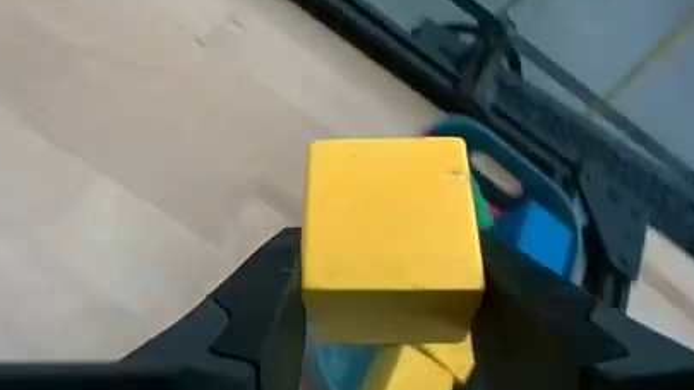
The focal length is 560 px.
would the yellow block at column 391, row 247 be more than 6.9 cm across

nope

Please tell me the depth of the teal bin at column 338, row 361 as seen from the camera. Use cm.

roughly 25.8 cm

